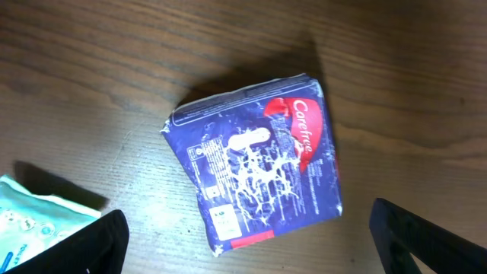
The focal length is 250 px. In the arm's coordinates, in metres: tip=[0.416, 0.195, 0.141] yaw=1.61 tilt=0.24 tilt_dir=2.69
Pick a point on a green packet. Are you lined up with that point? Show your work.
Green packet: pixel (41, 219)
Where the gripper would land: (227, 155)
Offset right in the picture ≈ -0.161 m
Offset up in the picture ≈ -0.063 m
Picture right, in the arm's axes = (cos(yaw), sin(yaw)) = (cos(1.61), sin(1.61)) = (-0.039, 0.999)
Picture up, in the arm's axes = (-sin(yaw), cos(yaw)) = (-0.999, -0.039)
Move = offset right · picture right + offset up · picture up = -0.161 · (-0.039, 0.999) + (-0.063) · (-0.999, -0.039) = (0.069, -0.158) m
Goal = tip + move = (0.416, 0.195) + (0.069, -0.158) = (0.485, 0.037) m
Length of the move = √(0.069² + (-0.158)²) = 0.172 m
Lined up (within 0.02 m)? 0.172 ≥ 0.02, so no
